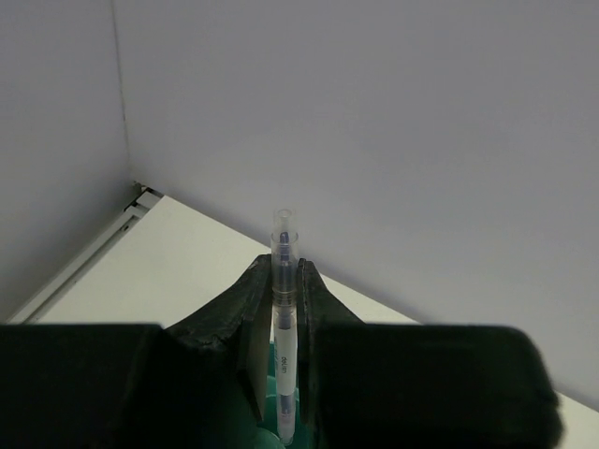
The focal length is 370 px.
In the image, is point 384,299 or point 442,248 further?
point 384,299

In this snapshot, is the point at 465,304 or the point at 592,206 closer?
the point at 592,206

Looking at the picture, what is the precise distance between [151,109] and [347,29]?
0.749ft

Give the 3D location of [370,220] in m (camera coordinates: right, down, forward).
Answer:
(0.072, -0.008, 0.377)

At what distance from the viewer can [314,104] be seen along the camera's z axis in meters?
0.313

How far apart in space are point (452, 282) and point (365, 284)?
101mm

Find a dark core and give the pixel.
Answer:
(284,340)

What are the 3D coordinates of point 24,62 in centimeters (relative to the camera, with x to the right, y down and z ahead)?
(-19.9, -12.0, 26.3)

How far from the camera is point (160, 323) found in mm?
355

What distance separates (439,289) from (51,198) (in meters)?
0.409

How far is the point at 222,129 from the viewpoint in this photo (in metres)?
0.369

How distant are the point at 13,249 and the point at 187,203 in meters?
0.188

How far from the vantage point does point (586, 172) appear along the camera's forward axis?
0.877 feet

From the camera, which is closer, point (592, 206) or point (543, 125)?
point (543, 125)

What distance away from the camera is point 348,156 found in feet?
1.103

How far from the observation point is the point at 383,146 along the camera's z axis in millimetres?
316

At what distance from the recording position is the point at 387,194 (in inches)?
13.69

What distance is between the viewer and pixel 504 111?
261 millimetres
